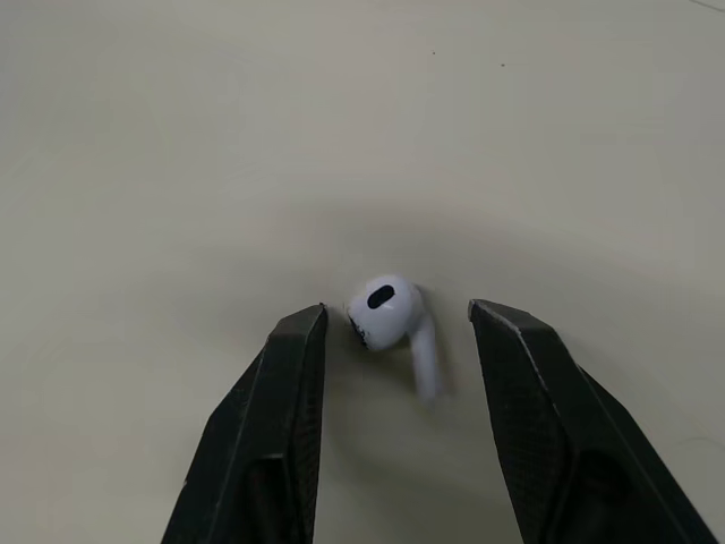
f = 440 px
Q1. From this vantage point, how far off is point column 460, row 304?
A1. That's 10.3 centimetres.

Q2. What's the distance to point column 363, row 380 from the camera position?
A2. The camera is 9.7 centimetres from point column 363, row 380.

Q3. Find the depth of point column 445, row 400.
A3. Point column 445, row 400 sits about 9.7 centimetres away.

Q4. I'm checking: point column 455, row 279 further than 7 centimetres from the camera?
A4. Yes.

